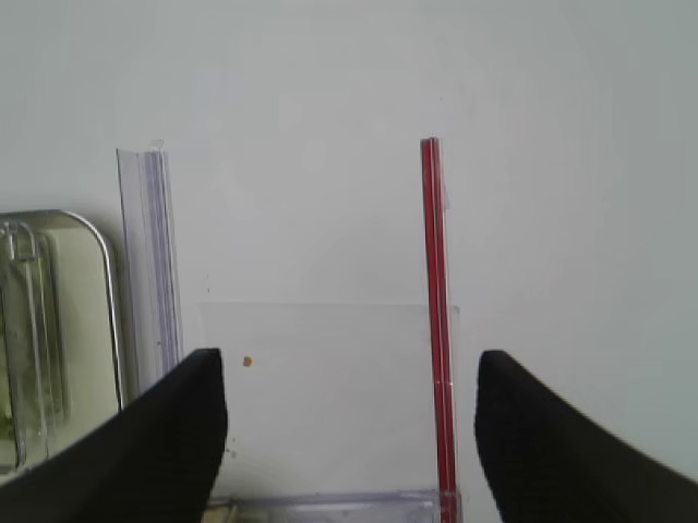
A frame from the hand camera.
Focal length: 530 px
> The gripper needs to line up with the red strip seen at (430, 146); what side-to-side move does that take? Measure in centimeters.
Right 4.8 cm
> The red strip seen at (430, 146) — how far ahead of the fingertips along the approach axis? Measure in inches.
8.4 in
